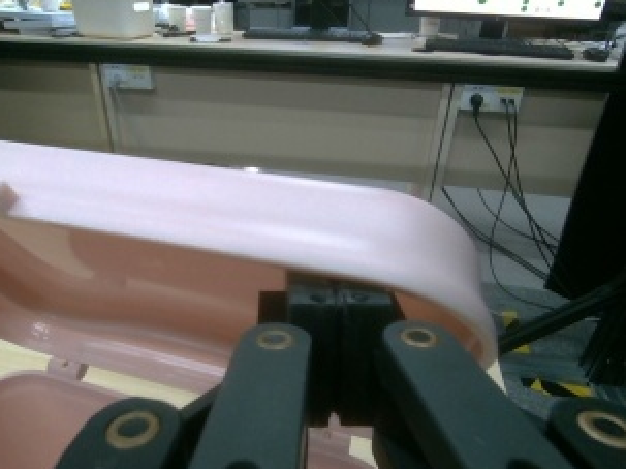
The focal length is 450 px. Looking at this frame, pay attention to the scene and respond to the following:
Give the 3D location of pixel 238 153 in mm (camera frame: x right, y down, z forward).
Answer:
(-274, -295, 1630)

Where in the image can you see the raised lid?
(184, 207)

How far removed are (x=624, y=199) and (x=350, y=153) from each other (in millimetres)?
794

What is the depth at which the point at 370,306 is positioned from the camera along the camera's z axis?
79 millimetres

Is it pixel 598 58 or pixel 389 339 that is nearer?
pixel 389 339

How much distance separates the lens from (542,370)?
1294 millimetres

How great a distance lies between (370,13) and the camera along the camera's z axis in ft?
5.974

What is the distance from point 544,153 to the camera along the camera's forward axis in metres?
1.466

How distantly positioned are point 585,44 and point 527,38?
0.185 m

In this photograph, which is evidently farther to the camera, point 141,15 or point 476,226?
point 476,226

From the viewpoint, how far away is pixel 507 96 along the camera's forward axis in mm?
1417

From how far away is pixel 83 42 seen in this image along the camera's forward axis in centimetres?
107.6

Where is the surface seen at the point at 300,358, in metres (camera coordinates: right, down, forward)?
(-0.002, 0.018, 0.065)

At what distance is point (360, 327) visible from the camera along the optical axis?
0.078 meters

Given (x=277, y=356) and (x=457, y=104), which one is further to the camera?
(x=457, y=104)

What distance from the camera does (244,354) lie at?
0.216 ft

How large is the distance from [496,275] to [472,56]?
777 mm

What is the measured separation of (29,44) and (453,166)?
4.275 ft
